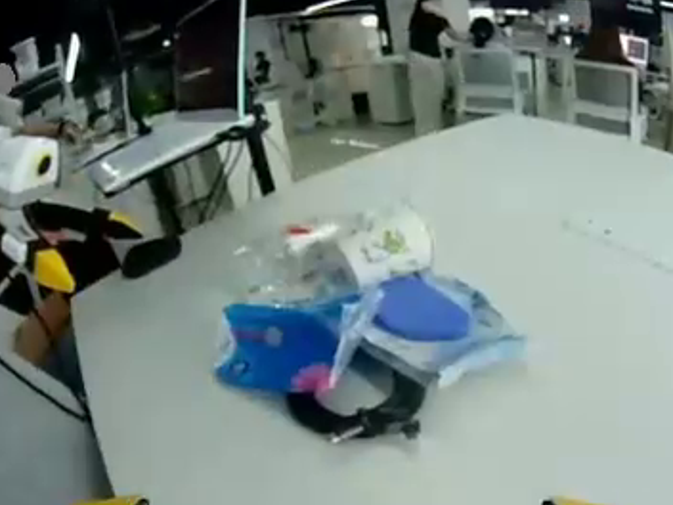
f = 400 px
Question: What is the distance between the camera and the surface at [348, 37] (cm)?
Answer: Its depth is about 509.9cm.

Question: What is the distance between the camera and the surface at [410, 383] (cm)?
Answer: Its depth is about 28.6cm.

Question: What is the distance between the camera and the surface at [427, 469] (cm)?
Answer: Its depth is about 22.9cm.

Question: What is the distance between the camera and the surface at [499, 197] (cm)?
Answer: Its depth is about 56.8cm.

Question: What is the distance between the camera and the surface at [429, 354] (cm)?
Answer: Its depth is about 28.0cm.

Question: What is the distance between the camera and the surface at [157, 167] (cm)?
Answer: Its depth is about 56.0cm.

